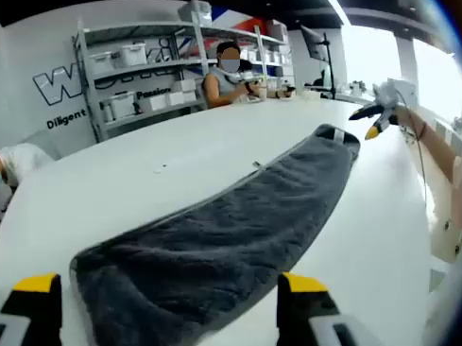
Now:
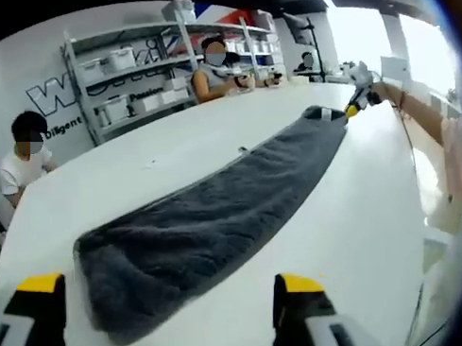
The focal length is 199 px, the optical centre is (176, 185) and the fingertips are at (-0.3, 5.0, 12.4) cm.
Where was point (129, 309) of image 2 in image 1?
out of view
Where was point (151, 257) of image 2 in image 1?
[165, 287]
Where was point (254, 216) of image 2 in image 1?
[277, 244]
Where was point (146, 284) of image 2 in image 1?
[162, 320]
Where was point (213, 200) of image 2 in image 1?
[231, 222]
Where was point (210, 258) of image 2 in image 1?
[234, 293]
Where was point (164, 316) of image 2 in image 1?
out of view
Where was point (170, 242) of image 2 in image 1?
[189, 270]
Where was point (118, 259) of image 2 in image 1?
[124, 284]
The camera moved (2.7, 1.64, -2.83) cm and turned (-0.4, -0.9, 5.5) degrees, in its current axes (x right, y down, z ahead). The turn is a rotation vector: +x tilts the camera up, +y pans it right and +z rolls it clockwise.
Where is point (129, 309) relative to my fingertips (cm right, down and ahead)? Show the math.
In image 1: out of view, so can't triangulate
Depth by eye ≈ 14.0 cm
Right of the camera ≈ -4.0 cm
Down from the camera ≈ 10.5 cm
From the fingertips = (right, down, depth) - fingertips = (-4.0, 10.5, 14.0) - (-0.3, 5.0, 12.4) = (-3.7, 5.5, 1.6) cm
Between the fingers? no
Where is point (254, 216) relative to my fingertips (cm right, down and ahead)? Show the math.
In image 1: (277, 244)
Lens distortion: too large to triangulate
Depth by eye ≈ 21.7 cm
Right of the camera ≈ 9.1 cm
Down from the camera ≈ 3.6 cm
From the fingertips = (right, down, depth) - fingertips = (9.1, 3.6, 21.7) - (-0.3, 5.0, 12.4) = (9.4, -1.4, 9.3) cm
Between the fingers? no
